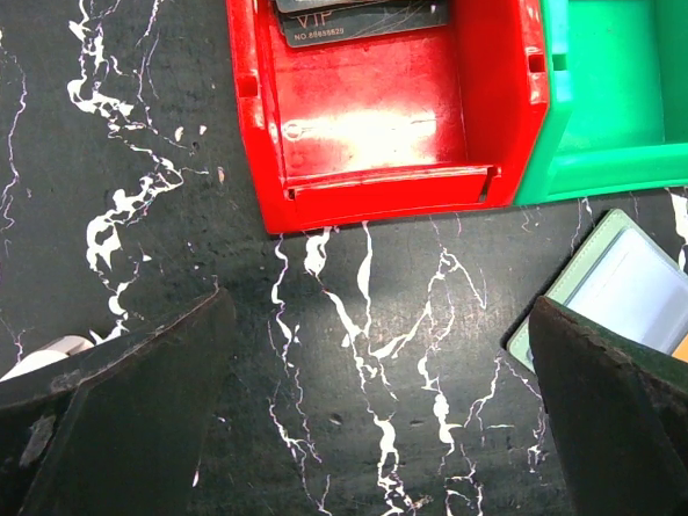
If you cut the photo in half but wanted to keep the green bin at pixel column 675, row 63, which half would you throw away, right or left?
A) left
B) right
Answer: A)
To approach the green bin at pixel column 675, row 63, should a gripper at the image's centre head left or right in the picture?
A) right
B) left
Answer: A)
